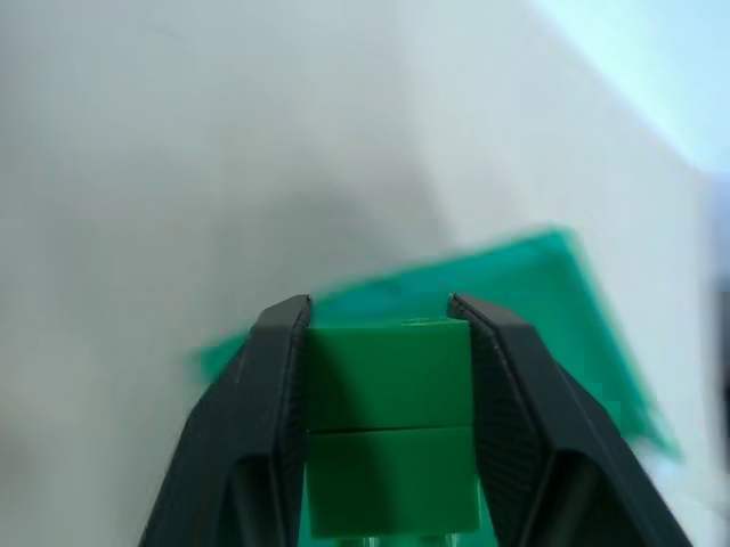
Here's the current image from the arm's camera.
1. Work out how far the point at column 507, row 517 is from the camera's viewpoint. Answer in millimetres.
67 millimetres
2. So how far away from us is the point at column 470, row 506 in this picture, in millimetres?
80 millimetres
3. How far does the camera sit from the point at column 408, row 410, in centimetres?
7.9 centimetres
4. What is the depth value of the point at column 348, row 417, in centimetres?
7.9 centimetres
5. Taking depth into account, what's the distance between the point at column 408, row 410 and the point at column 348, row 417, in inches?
0.4 inches
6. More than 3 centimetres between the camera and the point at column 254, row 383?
yes
